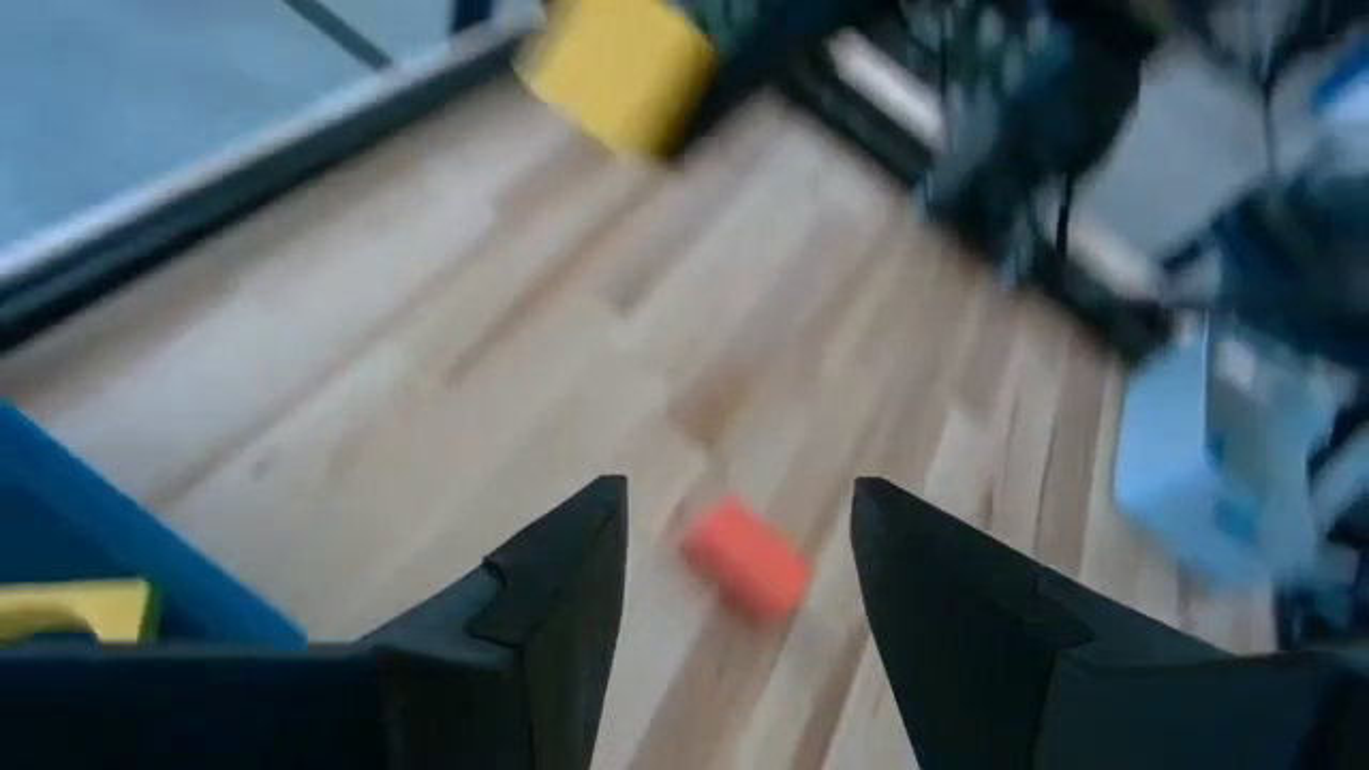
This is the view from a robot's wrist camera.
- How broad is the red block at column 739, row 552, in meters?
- 0.043 meters.
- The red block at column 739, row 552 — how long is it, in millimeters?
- 66 millimeters.
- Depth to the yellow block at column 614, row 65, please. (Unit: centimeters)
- 14.5 centimeters.
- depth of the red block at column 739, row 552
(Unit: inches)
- 13.9 inches.
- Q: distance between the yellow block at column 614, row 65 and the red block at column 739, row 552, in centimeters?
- 26.1 centimeters.
